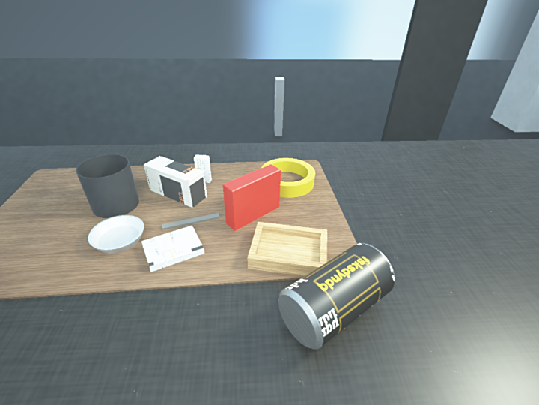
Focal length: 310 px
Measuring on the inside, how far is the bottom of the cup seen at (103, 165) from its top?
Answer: 3 inches
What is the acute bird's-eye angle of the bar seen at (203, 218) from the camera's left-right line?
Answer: 20°
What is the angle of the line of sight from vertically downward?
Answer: 54°
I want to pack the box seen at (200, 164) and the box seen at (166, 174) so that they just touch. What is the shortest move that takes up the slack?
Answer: 1 inch
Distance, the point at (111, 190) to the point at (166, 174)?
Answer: 3 inches
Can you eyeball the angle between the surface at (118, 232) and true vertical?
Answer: 90°
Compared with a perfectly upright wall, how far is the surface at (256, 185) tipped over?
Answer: 1°
